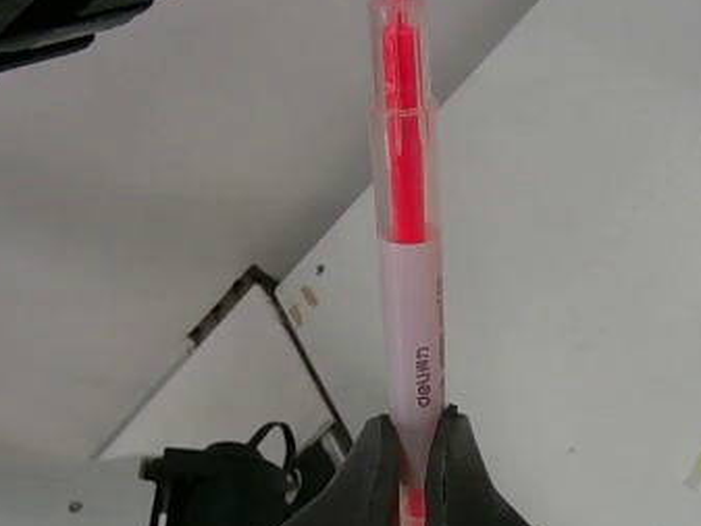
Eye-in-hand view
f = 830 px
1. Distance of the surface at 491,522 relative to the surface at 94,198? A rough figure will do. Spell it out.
Sixty-three centimetres.
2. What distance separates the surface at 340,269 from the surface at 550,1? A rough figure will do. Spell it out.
Twenty-seven centimetres.
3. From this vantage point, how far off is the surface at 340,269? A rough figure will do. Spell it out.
Sixty-eight centimetres.
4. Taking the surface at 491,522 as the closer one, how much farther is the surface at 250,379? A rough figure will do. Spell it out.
Fifty-nine centimetres.
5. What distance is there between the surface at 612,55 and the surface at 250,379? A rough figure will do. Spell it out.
Thirty-eight centimetres.
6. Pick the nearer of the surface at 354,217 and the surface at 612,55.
The surface at 612,55.
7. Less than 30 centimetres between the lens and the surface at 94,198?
No.
